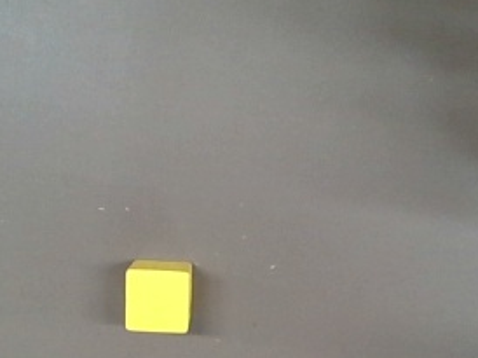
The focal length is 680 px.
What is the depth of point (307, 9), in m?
0.527
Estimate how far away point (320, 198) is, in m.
0.555
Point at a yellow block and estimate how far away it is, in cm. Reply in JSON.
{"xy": [157, 287], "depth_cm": 52.1}
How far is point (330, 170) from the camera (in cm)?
55.0
